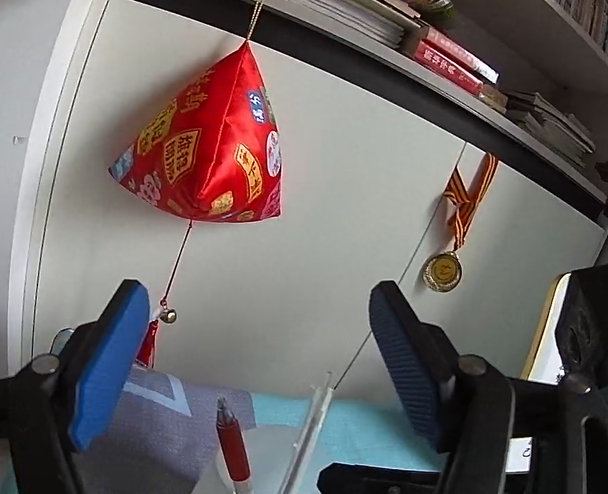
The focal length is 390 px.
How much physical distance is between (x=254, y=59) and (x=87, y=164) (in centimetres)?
24.5

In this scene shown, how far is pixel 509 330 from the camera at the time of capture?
0.735 m

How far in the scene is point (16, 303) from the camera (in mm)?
448

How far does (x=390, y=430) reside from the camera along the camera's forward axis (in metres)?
0.373

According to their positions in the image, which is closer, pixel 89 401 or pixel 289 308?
pixel 89 401

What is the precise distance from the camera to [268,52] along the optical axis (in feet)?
1.360

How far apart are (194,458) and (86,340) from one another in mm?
221

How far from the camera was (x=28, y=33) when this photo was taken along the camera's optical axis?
0.286 m

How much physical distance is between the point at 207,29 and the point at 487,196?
1.582ft

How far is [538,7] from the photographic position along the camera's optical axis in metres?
0.529

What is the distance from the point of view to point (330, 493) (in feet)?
0.479

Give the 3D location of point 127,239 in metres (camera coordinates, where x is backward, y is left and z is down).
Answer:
(-0.475, 0.231, -0.005)

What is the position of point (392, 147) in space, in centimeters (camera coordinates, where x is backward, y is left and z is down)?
(-50.1, -12.1, -13.1)

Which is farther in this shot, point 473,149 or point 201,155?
point 473,149

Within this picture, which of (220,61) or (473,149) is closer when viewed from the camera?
(220,61)

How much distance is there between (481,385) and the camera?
0.071 m

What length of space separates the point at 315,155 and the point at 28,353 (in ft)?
1.837
